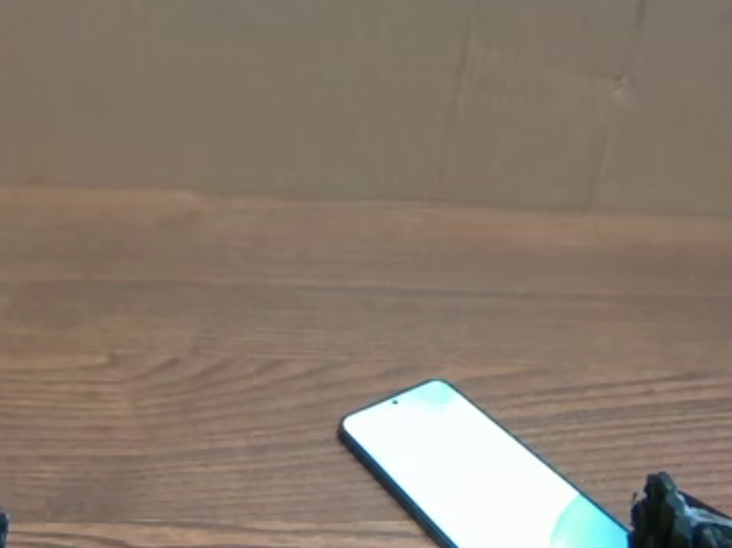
foreground pick, the spot at column 308, row 305 vs the brown cardboard wall at column 320, row 54 = spot at column 308, row 305
lens-to-spot at column 262, row 149 distance (centimeters) = 60.2
the spot at column 143, row 287 depth (centimeters) = 45.9
camera-to-spot at column 48, row 307 distance (centimeters) = 42.4
estimated depth of the spot at column 706, row 417 (centimeters) = 40.1
Euclidean distance the brown cardboard wall at column 320, row 54 to the spot at column 262, row 149 (centimeters) = 9.7
lens-to-spot at column 330, row 359 distance (centimeters) = 41.1
the spot at column 390, row 501 depth estimate (centimeters) = 31.8
